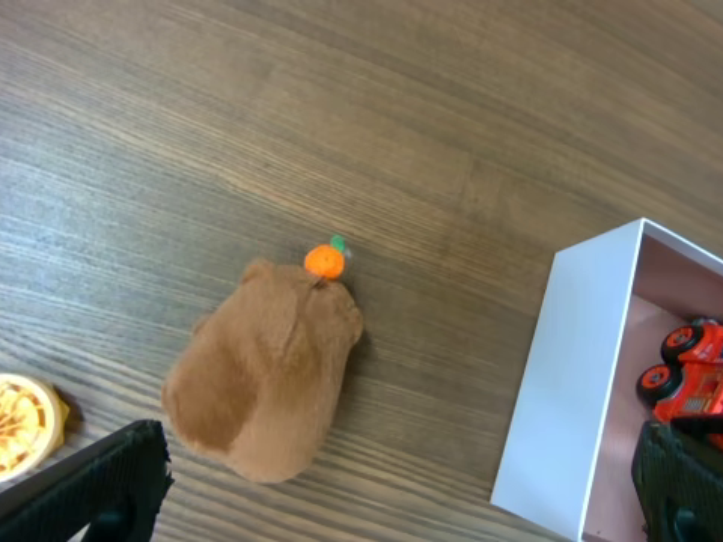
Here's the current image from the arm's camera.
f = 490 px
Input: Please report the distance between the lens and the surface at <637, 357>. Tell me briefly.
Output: The camera is 36.8 cm from the surface at <637, 357>.
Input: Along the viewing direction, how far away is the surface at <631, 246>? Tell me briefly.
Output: Close to 27.9 cm.
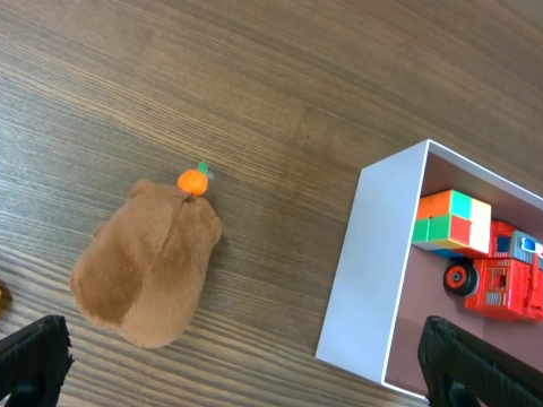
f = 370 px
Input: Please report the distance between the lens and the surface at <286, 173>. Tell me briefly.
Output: The camera is 35.3 cm from the surface at <286, 173>.
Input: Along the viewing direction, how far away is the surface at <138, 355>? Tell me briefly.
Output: Close to 27.6 cm.
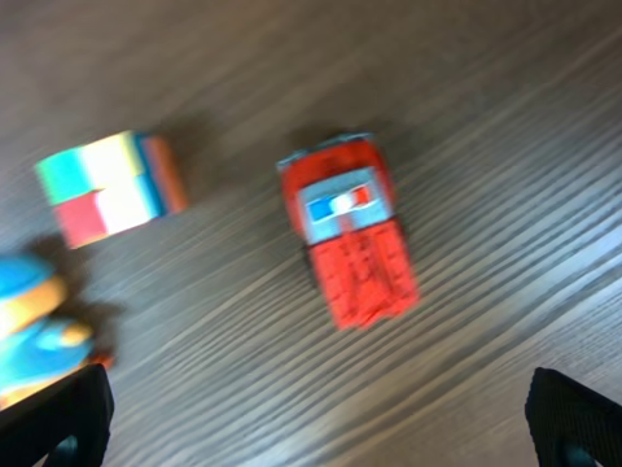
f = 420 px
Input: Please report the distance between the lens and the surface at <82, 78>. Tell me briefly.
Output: The camera is 26.9 cm from the surface at <82, 78>.
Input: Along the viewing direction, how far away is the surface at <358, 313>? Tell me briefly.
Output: Close to 21.0 cm.
